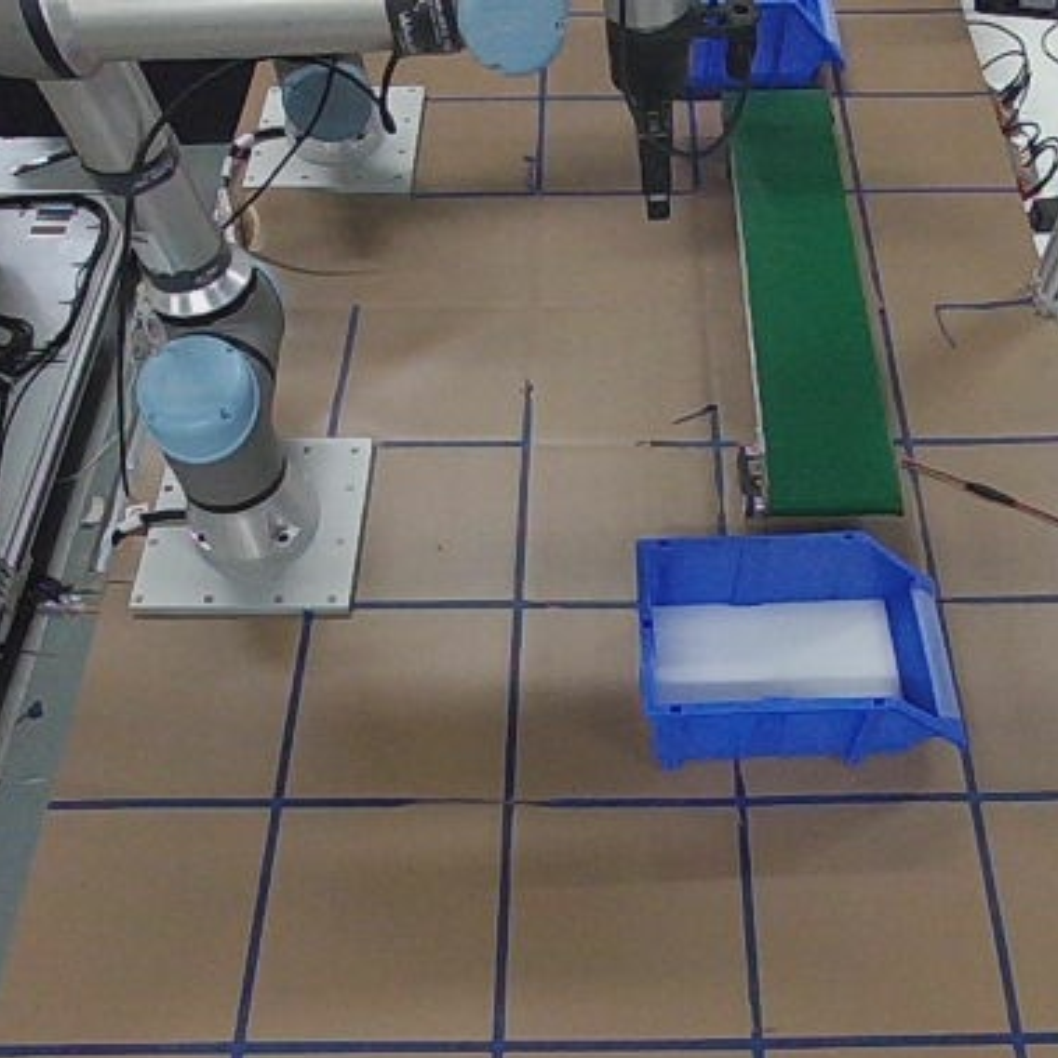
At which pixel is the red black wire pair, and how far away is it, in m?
(984, 492), 1.255 m
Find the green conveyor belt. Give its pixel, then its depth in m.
(822, 403), 1.236 m
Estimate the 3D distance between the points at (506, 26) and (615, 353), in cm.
68.0
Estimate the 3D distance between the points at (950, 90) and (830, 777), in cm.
123.1
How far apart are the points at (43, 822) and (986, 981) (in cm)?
95.1
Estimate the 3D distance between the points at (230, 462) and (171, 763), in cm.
32.3
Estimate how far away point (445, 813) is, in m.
1.057
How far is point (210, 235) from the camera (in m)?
1.031
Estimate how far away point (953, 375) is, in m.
1.352
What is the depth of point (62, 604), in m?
2.138
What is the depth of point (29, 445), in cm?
216.2
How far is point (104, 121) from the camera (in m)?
0.895
